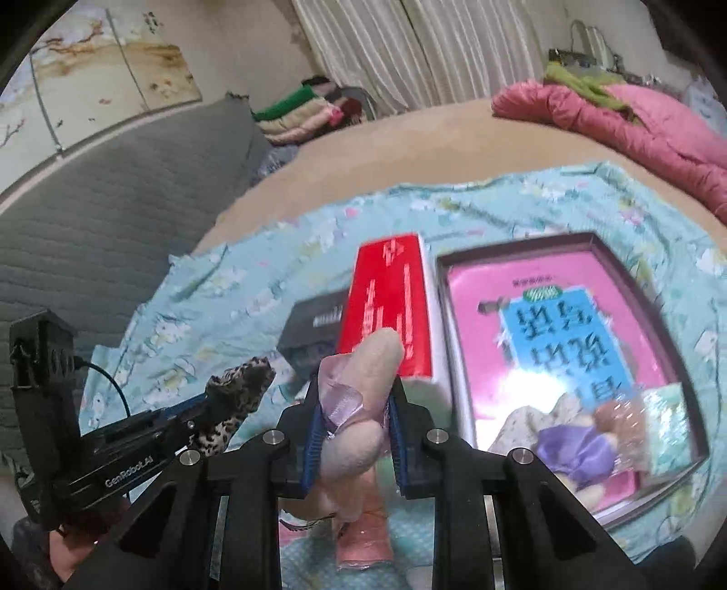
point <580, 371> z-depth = 7.4 inches.
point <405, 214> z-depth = 19.0 inches.
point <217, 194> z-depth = 40.3 inches.
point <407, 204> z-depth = 19.9 inches.
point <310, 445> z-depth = 3.0 inches.
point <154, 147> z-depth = 29.0 inches.
